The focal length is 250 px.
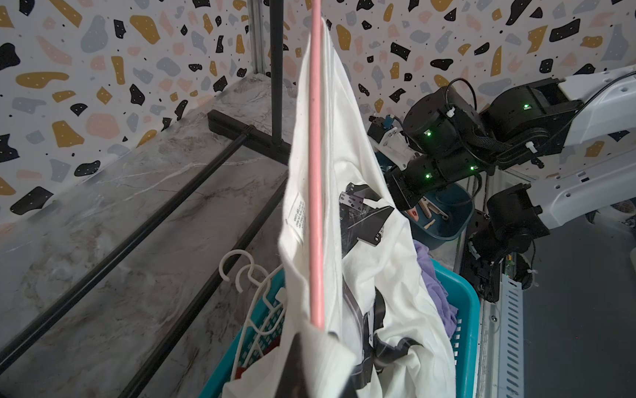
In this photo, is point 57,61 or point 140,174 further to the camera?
point 140,174

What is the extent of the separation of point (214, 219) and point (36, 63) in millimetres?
347

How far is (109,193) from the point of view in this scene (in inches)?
19.27

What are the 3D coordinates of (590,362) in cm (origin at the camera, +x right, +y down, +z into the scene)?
(47.7, 26.7, 42.4)

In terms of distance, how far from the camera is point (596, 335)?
0.456 metres

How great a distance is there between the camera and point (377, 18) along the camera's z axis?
2.073ft

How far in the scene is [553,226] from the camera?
0.395m

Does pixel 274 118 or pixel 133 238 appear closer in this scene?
pixel 133 238

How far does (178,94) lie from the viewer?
0.646m

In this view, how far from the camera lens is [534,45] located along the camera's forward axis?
534mm

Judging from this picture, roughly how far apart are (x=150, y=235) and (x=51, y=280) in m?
0.140

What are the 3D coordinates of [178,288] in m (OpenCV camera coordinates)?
(-0.227, 0.136, 0.403)

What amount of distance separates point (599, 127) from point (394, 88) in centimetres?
48.5

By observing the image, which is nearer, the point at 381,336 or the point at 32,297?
the point at 381,336

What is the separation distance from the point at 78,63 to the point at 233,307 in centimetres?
48.0

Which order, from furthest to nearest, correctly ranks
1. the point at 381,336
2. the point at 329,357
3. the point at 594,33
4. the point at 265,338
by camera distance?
the point at 594,33 → the point at 265,338 → the point at 381,336 → the point at 329,357

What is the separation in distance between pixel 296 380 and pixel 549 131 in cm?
37.4

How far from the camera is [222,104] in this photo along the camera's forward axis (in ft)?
2.316

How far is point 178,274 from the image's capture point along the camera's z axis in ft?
1.366

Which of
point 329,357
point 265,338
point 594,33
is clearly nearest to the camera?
point 329,357

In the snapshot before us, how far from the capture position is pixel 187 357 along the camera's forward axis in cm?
34.9

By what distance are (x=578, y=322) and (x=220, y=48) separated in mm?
1020

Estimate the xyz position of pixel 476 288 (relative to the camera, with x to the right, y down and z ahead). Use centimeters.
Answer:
(30.4, 16.1, 47.1)
